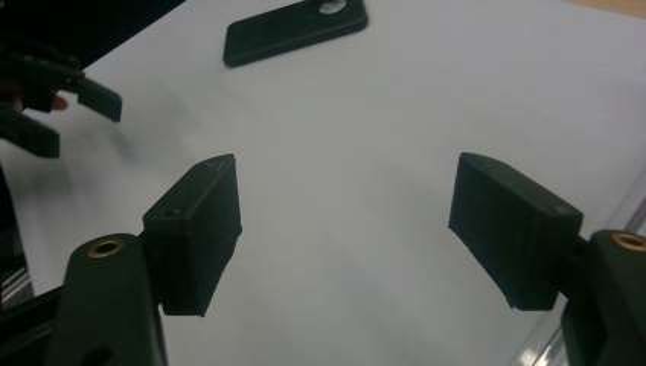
farthest of the surface at column 198, row 200 and the surface at column 133, row 115	The surface at column 133, row 115
the surface at column 488, row 69 depth value	0.272 m
nearer item, the surface at column 26, row 234 vs the surface at column 398, row 162	The surface at column 398, row 162
foreground pick, the surface at column 320, row 58 vs the surface at column 399, row 295	The surface at column 399, row 295
Euclidean distance the surface at column 26, row 234 to the surface at column 133, row 115	0.155 m
distance the surface at column 320, row 58 to the surface at column 488, row 69	0.157 m
